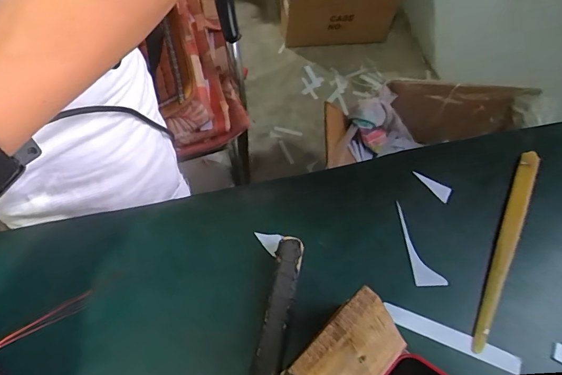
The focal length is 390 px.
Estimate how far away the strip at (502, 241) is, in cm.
36.3
